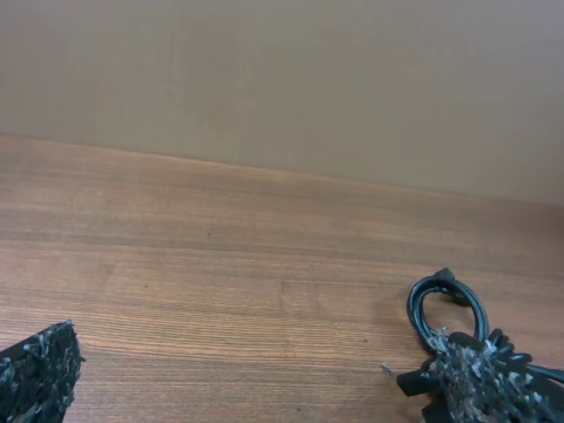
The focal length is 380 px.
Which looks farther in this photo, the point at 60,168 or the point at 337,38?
the point at 337,38

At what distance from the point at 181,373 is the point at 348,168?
1.506 ft

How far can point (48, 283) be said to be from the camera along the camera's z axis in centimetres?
32.3

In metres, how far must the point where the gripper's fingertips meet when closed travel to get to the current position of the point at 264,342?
0.234

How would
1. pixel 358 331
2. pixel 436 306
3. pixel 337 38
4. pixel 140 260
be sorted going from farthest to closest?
pixel 337 38 → pixel 436 306 → pixel 140 260 → pixel 358 331

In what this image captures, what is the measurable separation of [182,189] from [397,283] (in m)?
0.297

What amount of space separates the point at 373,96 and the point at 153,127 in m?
0.342

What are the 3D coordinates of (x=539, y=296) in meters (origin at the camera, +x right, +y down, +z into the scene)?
(0.304, 0.100, 0.457)

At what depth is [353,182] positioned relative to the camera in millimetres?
648

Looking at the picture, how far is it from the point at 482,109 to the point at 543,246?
0.229 m

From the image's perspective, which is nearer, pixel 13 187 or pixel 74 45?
pixel 13 187

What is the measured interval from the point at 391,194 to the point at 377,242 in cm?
16.9

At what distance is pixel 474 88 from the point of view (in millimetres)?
602

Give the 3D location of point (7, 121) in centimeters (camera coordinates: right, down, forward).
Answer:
(-41.2, -13.5, 55.1)

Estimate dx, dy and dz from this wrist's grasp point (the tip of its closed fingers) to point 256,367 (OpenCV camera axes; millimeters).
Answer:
(-15, 87, 199)

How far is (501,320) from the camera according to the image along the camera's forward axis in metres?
0.405

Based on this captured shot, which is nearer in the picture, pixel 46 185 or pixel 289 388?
pixel 289 388

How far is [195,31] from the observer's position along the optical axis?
1.704 ft

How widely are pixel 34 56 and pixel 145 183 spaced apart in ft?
0.781

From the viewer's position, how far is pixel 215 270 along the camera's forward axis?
38.3cm

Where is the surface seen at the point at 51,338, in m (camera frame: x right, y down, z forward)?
(-0.051, 0.028, 0.081)

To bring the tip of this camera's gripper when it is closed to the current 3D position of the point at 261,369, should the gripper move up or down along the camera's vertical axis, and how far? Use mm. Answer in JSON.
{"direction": "down", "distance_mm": 88}

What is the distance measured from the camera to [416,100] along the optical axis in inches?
23.71

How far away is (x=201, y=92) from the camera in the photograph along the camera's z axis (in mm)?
562

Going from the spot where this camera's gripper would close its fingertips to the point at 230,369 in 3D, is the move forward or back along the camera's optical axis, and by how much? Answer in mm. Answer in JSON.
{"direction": "forward", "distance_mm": 192}

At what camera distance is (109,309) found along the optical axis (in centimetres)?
31.2

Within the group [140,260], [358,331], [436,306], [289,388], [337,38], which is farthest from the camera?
[337,38]
